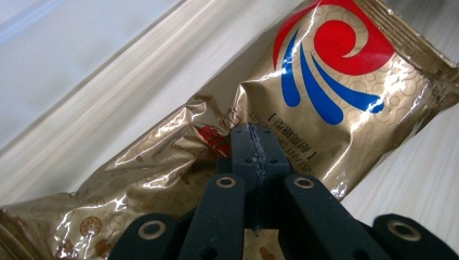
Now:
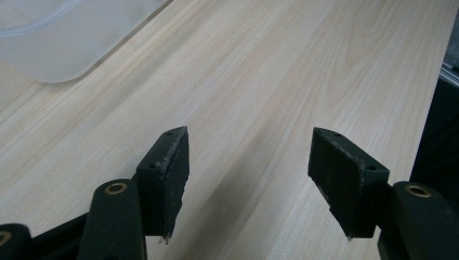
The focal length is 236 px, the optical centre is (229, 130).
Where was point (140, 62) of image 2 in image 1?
[56, 158]
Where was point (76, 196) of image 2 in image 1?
out of view
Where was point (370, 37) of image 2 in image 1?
hidden
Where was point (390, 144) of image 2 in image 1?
out of view
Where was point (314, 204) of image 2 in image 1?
out of view
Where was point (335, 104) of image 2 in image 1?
hidden
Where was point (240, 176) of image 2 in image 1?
out of view
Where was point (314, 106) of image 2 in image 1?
hidden
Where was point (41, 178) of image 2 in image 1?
out of view
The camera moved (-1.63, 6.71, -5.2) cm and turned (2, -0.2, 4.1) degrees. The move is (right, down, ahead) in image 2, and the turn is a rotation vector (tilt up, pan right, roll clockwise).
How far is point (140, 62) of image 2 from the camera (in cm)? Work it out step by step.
Same point in image 1: (56, 158)
Lens distortion: small
Corrected for the turn = (56, 158) rotated by (-2, 0.2, -4.1) degrees = (59, 179)
Shift in y = 179 − 62 = 117 px
Pixels from centre = 179 − 130 = 49 px
Depth = (focal length × move down − pixels from centre × move ahead) / shift = (236 × 6.71 − 49 × (-5.2)) / 117 = (1583.56 − (-254.8)) / 117 = 1838.36 / 117 = 15.7 cm
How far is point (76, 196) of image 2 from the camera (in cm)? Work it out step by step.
Same point in image 1: out of view, so can't triangulate
Estimated depth ≈ 12.1 cm
